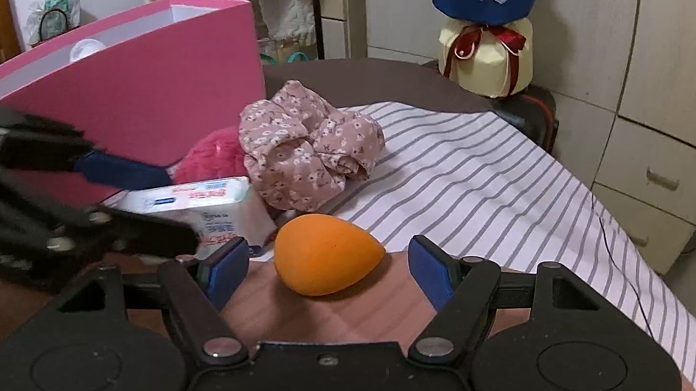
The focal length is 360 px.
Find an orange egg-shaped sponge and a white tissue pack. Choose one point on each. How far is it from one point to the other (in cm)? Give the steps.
Orange egg-shaped sponge: pixel (323, 255), depth ≈ 15.7 cm
White tissue pack: pixel (225, 209), depth ≈ 17.4 cm
Difference in the image plane ≈ 5.3 cm
Depth difference = 17.4 - 15.7 = 1.7 cm
Total distance = √(difference in the image plane² + depth difference²) = √(5.3² + 1.7²) = 5.6 cm
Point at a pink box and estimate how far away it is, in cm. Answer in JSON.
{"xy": [176, 73], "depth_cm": 25.0}
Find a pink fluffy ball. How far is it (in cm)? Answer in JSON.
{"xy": [216, 155], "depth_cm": 19.9}
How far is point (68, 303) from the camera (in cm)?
6.2
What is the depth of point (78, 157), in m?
0.166
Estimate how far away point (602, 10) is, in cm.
52.9
